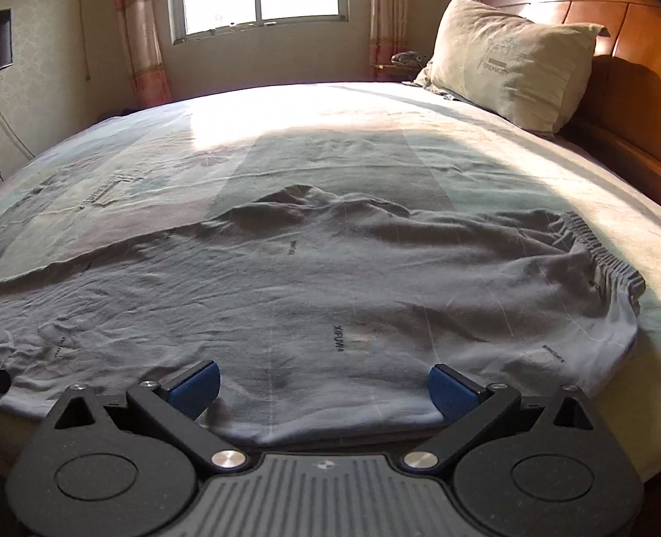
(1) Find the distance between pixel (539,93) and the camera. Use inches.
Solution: 22.0 in
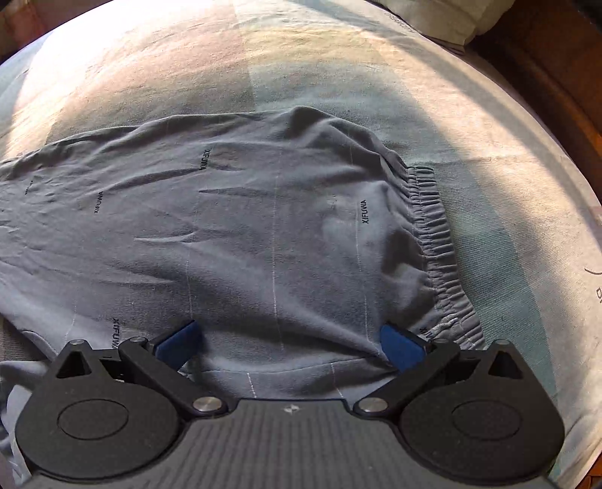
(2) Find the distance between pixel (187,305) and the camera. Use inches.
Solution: 5.6 in
